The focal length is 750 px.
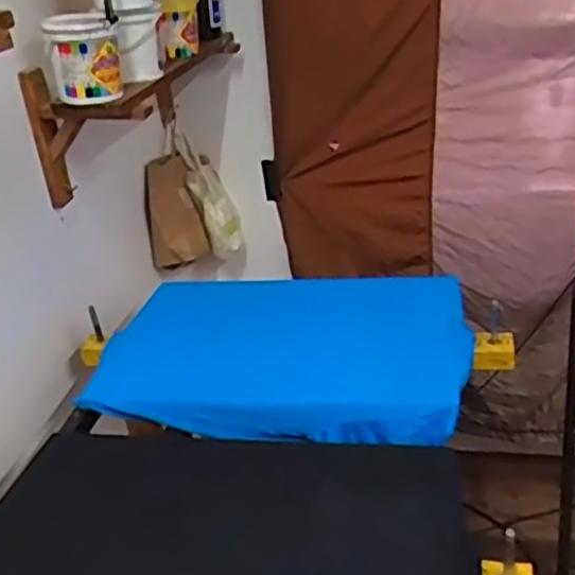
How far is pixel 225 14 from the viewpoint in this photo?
1733 millimetres

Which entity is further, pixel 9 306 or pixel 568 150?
pixel 568 150

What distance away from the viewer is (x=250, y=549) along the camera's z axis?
1.010 meters

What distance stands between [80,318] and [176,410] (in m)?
0.424

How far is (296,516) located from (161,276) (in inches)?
37.96

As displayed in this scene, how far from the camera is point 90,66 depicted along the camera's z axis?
1236mm

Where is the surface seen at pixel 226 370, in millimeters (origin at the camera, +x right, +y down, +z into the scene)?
(-105, 144, 1290)

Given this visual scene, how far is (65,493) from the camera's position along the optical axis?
3.462ft

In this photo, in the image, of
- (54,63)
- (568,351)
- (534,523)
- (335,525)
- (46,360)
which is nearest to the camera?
(335,525)

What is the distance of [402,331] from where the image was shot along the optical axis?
51.34 inches

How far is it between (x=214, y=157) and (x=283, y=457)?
1099 mm

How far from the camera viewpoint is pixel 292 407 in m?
1.199

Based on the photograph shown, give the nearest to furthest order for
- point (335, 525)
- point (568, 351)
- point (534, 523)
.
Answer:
1. point (335, 525)
2. point (568, 351)
3. point (534, 523)

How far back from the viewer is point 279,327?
1.390m

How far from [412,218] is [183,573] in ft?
3.344

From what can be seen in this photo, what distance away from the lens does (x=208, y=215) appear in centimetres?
195.5

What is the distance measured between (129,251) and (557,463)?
4.356 feet

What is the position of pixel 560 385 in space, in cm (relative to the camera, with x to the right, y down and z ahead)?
(66.2, 23.8, 180.0)

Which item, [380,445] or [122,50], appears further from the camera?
[122,50]

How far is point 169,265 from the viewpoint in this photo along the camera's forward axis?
185.8cm

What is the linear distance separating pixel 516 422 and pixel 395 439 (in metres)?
0.914

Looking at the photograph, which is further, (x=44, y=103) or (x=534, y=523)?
(x=534, y=523)

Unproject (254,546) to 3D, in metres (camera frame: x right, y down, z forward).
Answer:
(-0.045, 0.351, 1.012)
